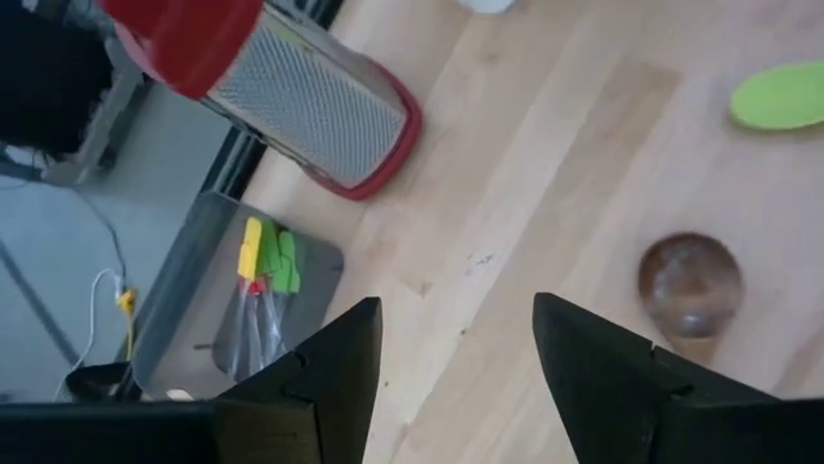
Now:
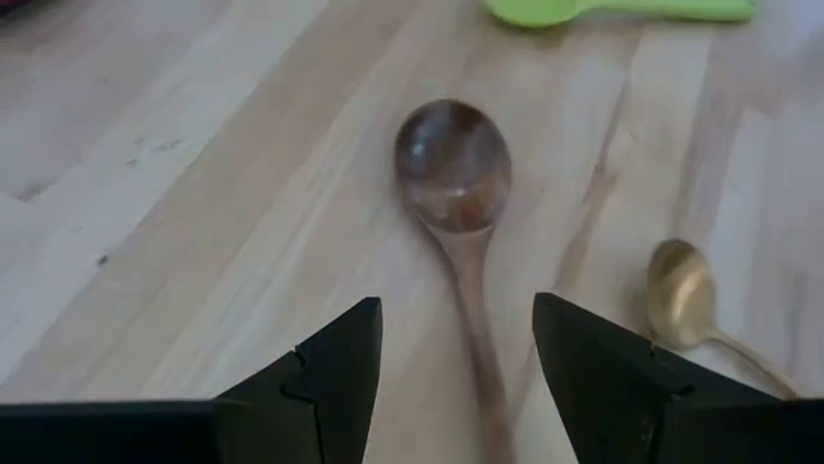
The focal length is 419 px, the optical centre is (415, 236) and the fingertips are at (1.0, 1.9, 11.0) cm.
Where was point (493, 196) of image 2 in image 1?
[722, 313]
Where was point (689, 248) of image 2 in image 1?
out of view
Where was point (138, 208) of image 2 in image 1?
[475, 302]
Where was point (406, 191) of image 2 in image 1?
[646, 305]
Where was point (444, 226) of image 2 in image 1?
[678, 333]
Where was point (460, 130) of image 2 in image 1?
[692, 264]
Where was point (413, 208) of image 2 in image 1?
[653, 316]
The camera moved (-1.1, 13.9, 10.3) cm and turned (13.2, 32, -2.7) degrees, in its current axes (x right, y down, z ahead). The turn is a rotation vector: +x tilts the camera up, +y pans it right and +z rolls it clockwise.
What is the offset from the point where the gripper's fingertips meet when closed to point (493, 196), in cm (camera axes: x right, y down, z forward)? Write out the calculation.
Match in image 1: (722, 313)
Lens distortion: small
Corrected for the turn = (722, 313) rotated by (-13.2, -32, 2.7) degrees = (449, 402)
Parallax in y = 402 - 196 = 206 px
Pixels from centre = 402 - 236 = 166 px
Depth = (focal length × move down - pixels from centre × move ahead) / parallax = (419 × 13.9 - 166 × 10.3) / 206 = (5824.1 - 1709.8) / 206 = 4114.3 / 206 = 20.0 cm
Right of the camera = (x - centre x) × depth / focal length = (493 - 415) × 20.0 / 419 = 3.7 cm
Down from the camera = (y - centre y) × depth / focal length = (196 - 236) × 20.0 / 419 = -1.9 cm
Offset = (right, down, depth) - fingertips = (3.7, -1.9, 20.0) - (1.0, 1.9, 11.0) = (2.7, -3.8, 9.0) cm
Between the fingers? no
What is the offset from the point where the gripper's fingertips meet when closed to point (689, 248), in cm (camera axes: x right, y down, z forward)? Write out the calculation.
Match in image 1: out of view, so can't triangulate
Estimated depth ≈ 19.4 cm
Right of the camera ≈ 12.9 cm
Down from the camera ≈ 0.5 cm
Offset = (right, down, depth) - fingertips = (12.9, 0.5, 19.4) - (1.0, 1.9, 11.0) = (11.9, -1.4, 8.4) cm
Between the fingers? no
